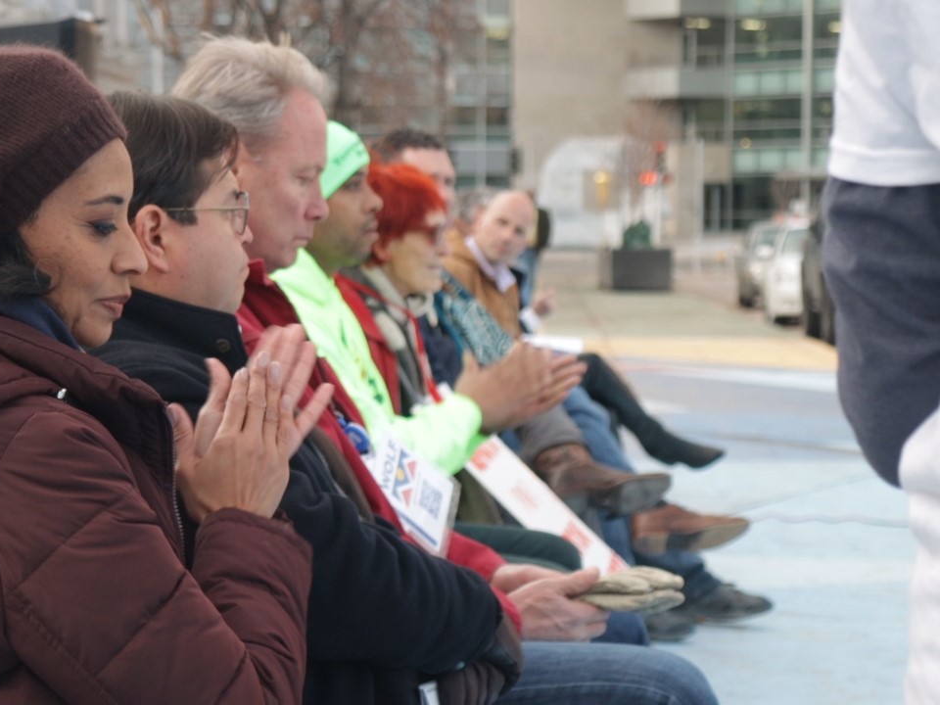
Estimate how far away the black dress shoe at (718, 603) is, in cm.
519.9
